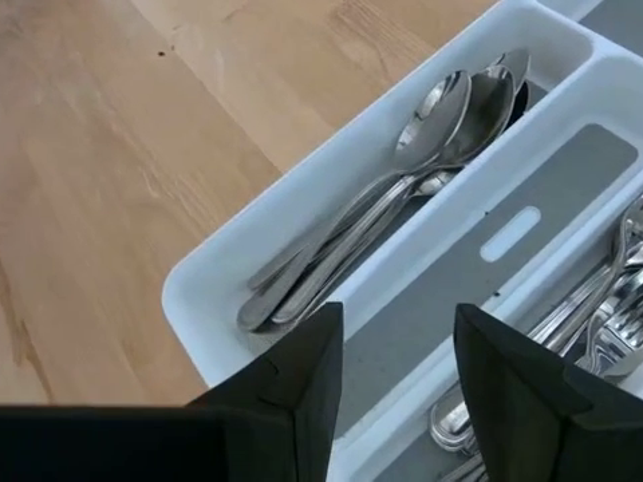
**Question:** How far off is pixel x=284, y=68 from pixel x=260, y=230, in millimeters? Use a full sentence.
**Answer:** Pixel x=284, y=68 lies at a distance from pixel x=260, y=230 of about 156 mm.

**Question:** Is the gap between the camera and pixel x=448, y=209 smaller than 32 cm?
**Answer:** Yes.

